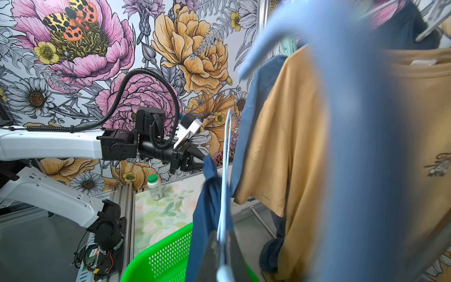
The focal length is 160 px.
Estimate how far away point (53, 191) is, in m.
0.39
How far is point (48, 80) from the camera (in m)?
0.53
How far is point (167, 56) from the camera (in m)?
0.65
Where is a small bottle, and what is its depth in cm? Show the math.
Pixel: (154, 186)
Opposite edges: (151, 174), (158, 200)
Size in the image = √((158 - 151)² + (200 - 174)²) = 27 px
True size ≈ 11.3 cm
Depth = focal length × true size / size in the image = 160 × 11.3 / 27 = 67.0 cm
